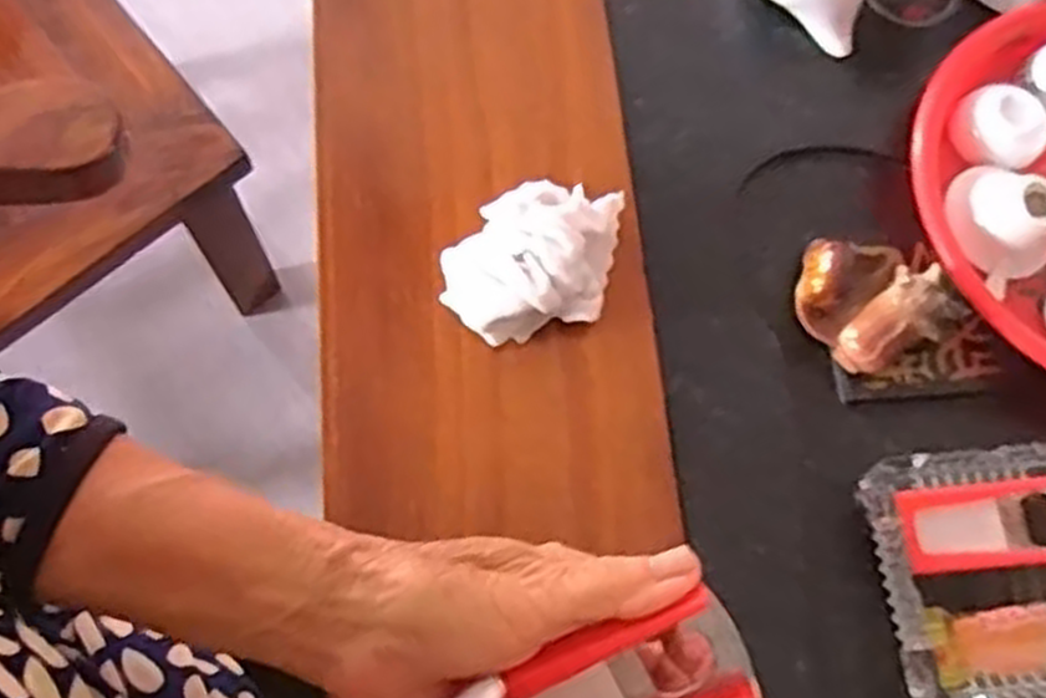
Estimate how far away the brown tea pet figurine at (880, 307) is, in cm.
55.3
